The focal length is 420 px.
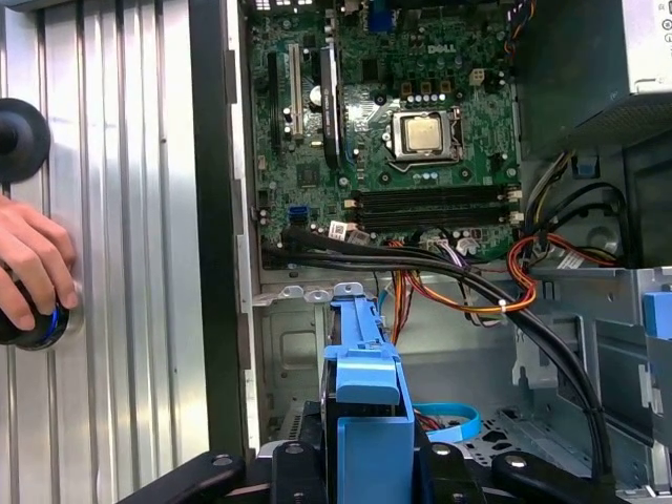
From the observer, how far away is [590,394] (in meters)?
0.262

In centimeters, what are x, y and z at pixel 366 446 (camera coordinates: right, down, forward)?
(0.8, 5.1, 11.1)

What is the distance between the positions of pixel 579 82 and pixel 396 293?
7.99 inches

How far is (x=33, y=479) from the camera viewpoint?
0.394 meters

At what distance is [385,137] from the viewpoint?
0.386 metres

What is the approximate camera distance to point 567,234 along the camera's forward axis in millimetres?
392

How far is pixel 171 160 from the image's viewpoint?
0.409 metres

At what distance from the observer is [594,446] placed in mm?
254

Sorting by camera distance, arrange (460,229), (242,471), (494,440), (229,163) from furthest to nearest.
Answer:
(460,229) → (494,440) → (229,163) → (242,471)

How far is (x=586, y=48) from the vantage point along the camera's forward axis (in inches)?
11.23

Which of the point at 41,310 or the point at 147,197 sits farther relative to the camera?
the point at 147,197

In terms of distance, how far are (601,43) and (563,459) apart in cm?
28.5

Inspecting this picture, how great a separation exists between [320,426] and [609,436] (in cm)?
24.7

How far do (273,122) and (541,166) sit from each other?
0.846 feet

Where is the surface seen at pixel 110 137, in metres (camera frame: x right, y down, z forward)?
(-0.224, -0.120, 0.409)

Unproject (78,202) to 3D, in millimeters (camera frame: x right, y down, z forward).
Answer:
(-255, -55, 407)

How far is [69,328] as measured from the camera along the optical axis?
39.4cm

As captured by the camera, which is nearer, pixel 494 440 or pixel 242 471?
pixel 242 471

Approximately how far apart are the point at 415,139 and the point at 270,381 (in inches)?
10.42

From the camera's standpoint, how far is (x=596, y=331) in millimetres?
280

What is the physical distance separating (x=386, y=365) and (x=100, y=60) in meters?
0.450

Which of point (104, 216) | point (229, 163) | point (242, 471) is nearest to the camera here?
point (242, 471)
